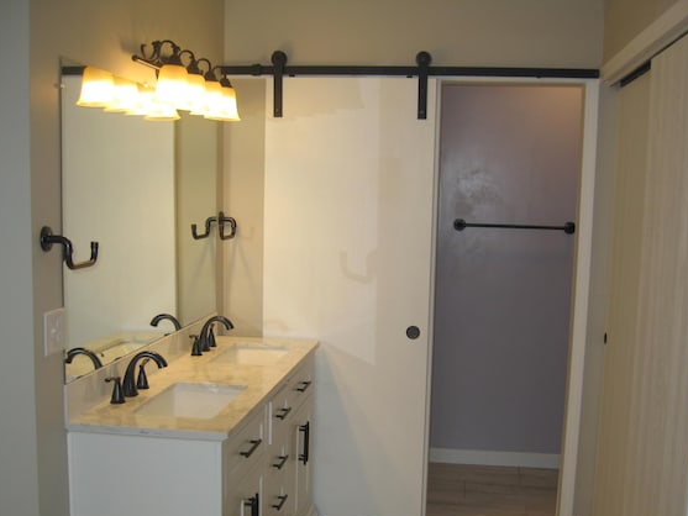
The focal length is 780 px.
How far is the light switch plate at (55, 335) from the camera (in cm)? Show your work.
Opposite edges: (55, 309), (54, 354)
Real size ≈ 12.5 cm
Size in the image = √((55 − 54)² + (354 − 309)²) = 45 px
Distance = focal length × real size / size in the image = 780 × 12.5 / 45 = 216.7 cm
